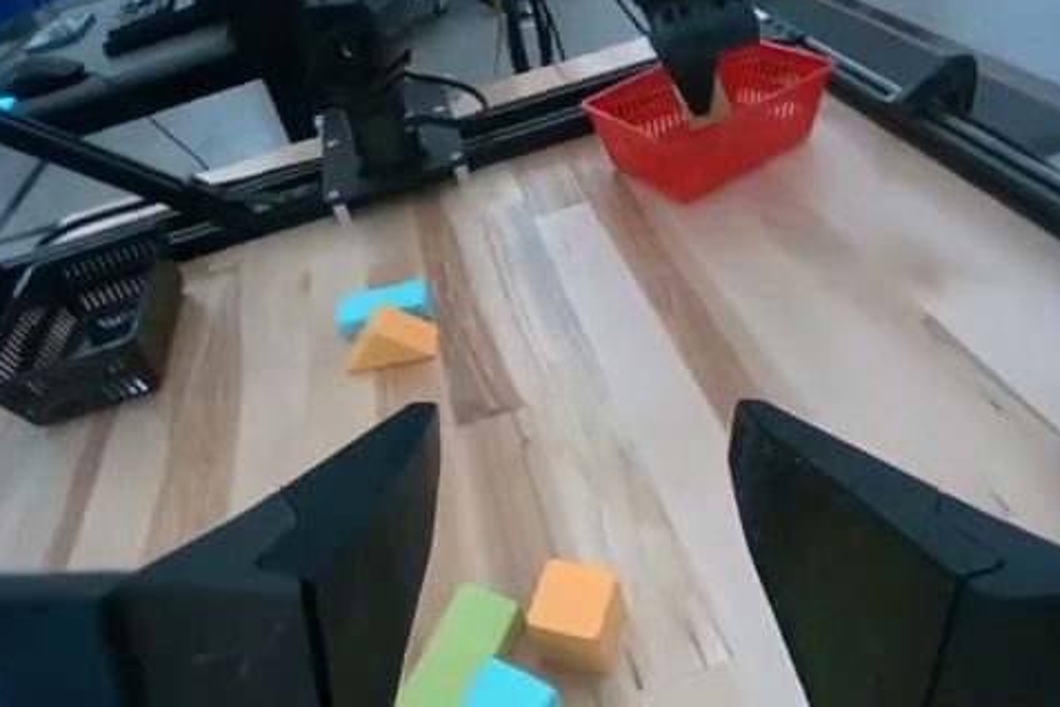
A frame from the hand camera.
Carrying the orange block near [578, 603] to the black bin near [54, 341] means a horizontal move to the left in the frame.
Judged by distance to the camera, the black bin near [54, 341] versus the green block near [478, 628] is farther.
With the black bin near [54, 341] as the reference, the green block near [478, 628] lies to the right in the picture.
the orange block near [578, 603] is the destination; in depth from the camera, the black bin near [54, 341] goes closer
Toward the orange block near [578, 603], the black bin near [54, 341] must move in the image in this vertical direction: down.
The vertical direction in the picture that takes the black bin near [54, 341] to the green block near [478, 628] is down.
